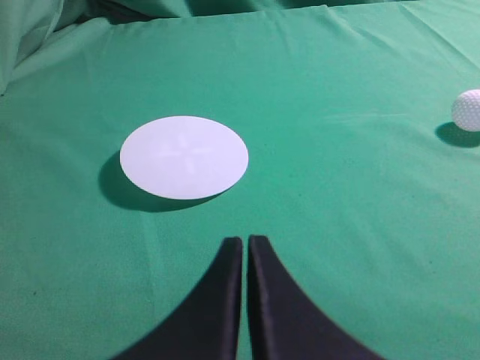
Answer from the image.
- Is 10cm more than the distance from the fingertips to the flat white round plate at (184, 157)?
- no
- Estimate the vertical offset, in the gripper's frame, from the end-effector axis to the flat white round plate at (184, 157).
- 4.1cm down
